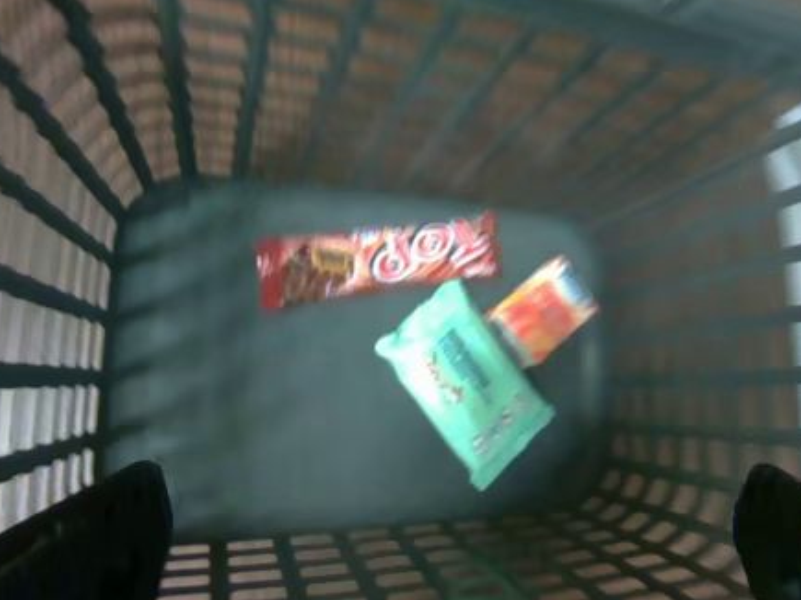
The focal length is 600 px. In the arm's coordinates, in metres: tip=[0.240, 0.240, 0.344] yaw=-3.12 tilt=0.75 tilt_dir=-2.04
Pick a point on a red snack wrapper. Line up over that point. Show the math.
Red snack wrapper: pixel (315, 267)
Spot straight below the gripper: (243, 422)
Gap right in the picture ≈ 0.038 m
Gap up in the picture ≈ 0.103 m
Picture right, in the arm's axes = (cos(yaw), sin(yaw)) = (cos(-3.12), sin(-3.12)) = (-1.000, -0.022)
Picture up, in the arm's axes = (-sin(yaw), cos(yaw)) = (0.022, -1.000)
Move = gap right · picture right + gap up · picture up = 0.038 · (-1.000, -0.022) + 0.103 · (0.022, -1.000) = (-0.036, -0.104) m
Target = tip + move = (0.240, 0.240) + (-0.036, -0.104) = (0.204, 0.136) m
Distance to move = √((-0.036)² + (-0.104)²) = 0.110 m
Already lined up (within 0.02 m)? 0.110 ≥ 0.02, so no
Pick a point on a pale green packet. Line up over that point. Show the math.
Pale green packet: pixel (466, 383)
Spot straight below the gripper: (243, 422)
Gap right in the picture ≈ 0.149 m
Gap up in the picture ≈ 0.028 m
Picture right, in the arm's axes = (cos(yaw), sin(yaw)) = (cos(-3.12), sin(-3.12)) = (-1.000, -0.022)
Picture up, in the arm's axes = (-sin(yaw), cos(yaw)) = (0.022, -1.000)
Move = gap right · picture right + gap up · picture up = 0.149 · (-1.000, -0.022) + 0.028 · (0.022, -1.000) = (-0.148, -0.031) m
Target = tip + move = (0.240, 0.240) + (-0.148, -0.031) = (0.092, 0.209) m
Distance to move = √((-0.148)² + (-0.031)²) = 0.151 m
Already lined up (within 0.02 m)? 0.151 ≥ 0.02, so no
